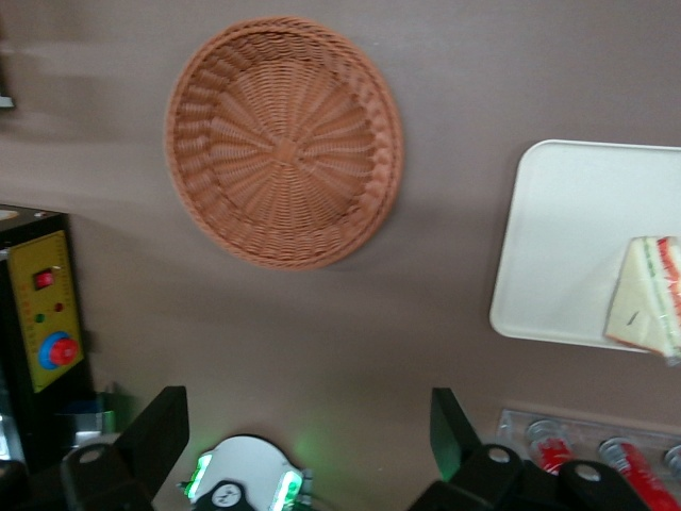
Query: In terms of distance to the camera, which is greater: the spot at pixel (434, 416) or the spot at pixel (193, 467)?
Result: The farther one is the spot at pixel (193, 467).
Query: Measure the straight-line distance from the spot at pixel (545, 456) to the spot at pixel (542, 481).
Result: Best guess: 0.552 meters.
Query: Distance from camera to the spot at pixel (416, 383): does it exceed 0.26 meters?
Result: yes
Query: Tell me the distance from the camera to the spot at pixel (542, 481).
Result: I'd say 0.101 meters.
